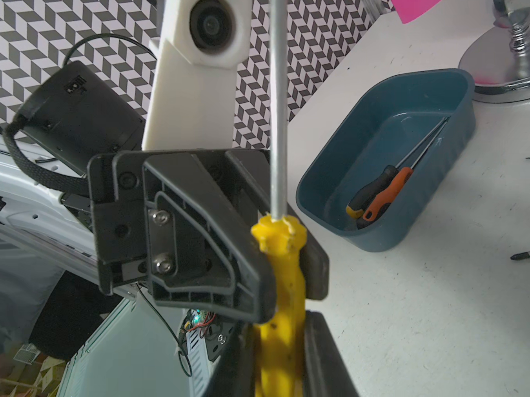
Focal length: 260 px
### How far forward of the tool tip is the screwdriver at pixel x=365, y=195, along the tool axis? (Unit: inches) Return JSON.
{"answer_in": 9.2}

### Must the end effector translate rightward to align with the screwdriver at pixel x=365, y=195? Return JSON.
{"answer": true}

